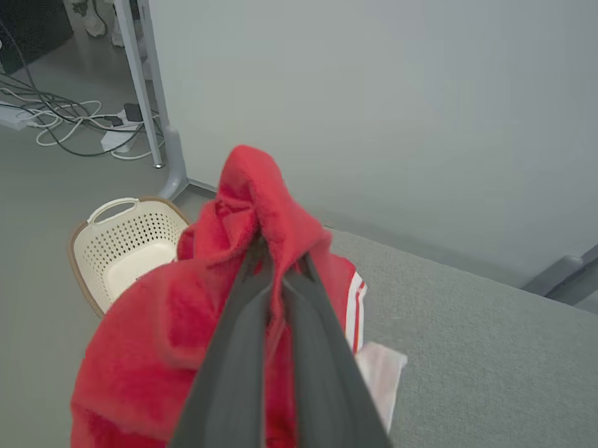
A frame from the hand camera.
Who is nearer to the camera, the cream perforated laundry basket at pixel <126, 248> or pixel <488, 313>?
pixel <488, 313>
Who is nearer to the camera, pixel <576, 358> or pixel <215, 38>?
pixel <576, 358>
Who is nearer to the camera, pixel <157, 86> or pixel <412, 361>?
pixel <412, 361>
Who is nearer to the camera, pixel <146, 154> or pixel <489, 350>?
pixel <489, 350>
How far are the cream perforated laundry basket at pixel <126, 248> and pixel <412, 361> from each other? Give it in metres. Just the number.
0.708
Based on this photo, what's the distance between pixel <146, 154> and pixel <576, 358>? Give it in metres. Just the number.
1.132
